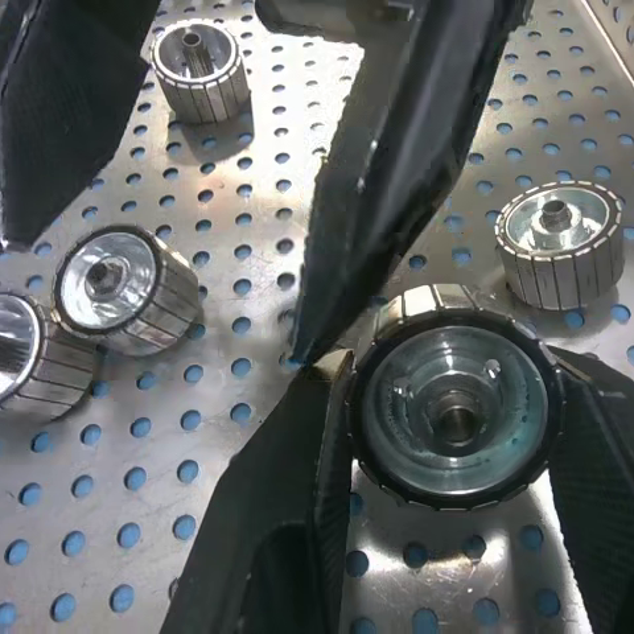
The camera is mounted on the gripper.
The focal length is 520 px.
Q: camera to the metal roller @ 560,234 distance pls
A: 5.7 in from the camera.
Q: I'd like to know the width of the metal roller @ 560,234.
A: About 1.3 in, judging by the image.
